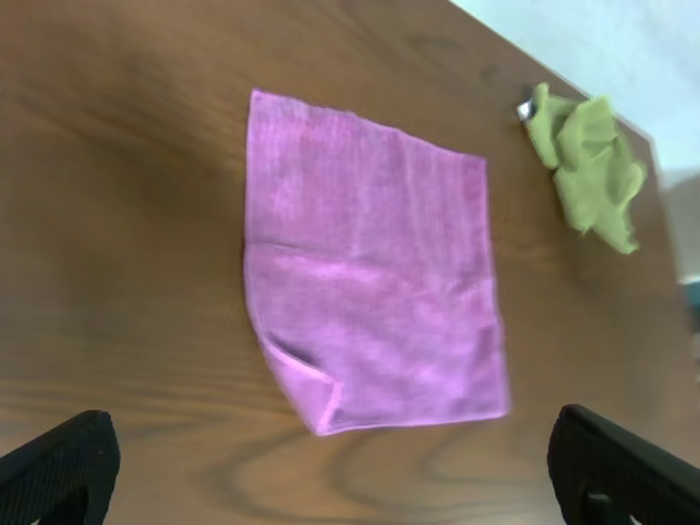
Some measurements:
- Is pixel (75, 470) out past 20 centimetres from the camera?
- No.
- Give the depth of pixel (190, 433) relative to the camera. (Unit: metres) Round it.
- Around 0.31 metres.
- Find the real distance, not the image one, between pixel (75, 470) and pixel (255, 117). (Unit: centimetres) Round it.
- Around 35 centimetres.
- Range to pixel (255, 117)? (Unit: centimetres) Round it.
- Around 40 centimetres.
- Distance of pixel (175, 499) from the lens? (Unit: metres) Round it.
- Around 0.30 metres.
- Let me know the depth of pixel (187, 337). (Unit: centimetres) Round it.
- Around 32 centimetres.
